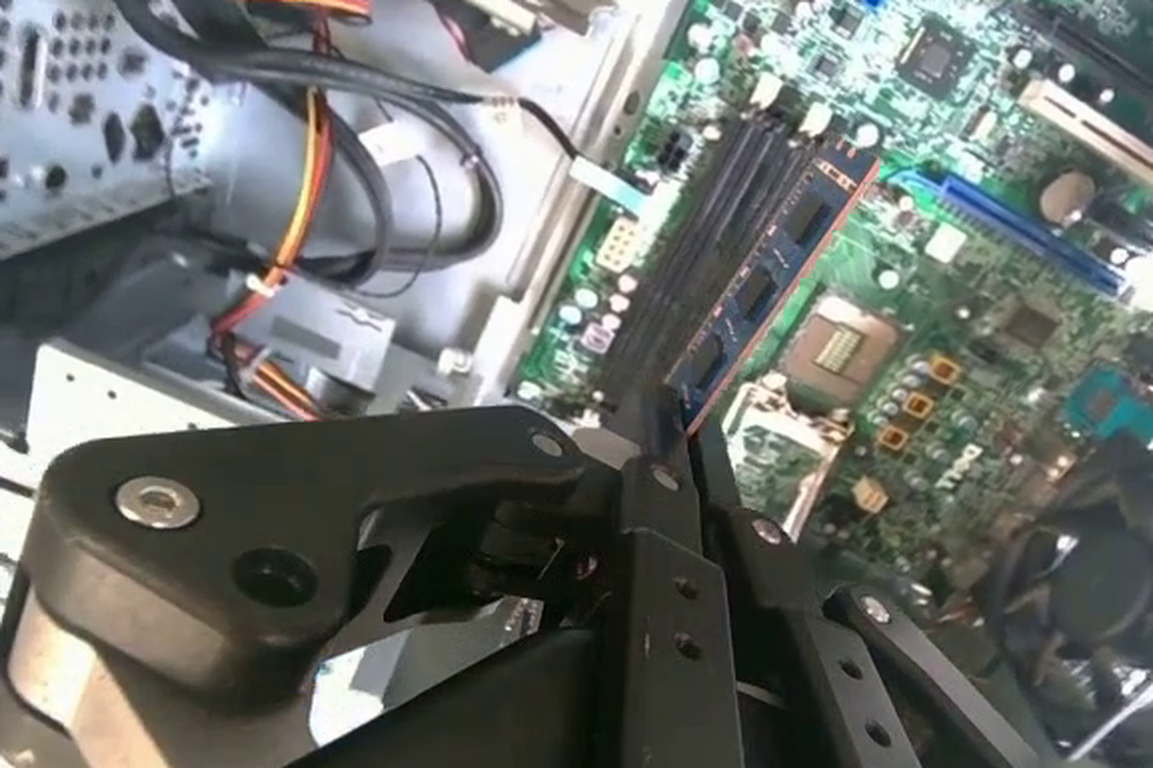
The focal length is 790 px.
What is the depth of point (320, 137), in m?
0.271
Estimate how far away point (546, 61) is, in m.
0.300
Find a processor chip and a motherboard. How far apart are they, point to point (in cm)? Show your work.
Processor chip: pixel (934, 59), depth ≈ 28.5 cm
Motherboard: pixel (952, 345), depth ≈ 33.8 cm
Gap in the image plane ≈ 10.1 cm
Depth gap = 33.8 - 28.5 = 5.3 cm
Distance = √(gap in the image plane² + depth gap²) = √(10.1² + 5.3²) = 11.4 cm
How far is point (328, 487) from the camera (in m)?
0.082
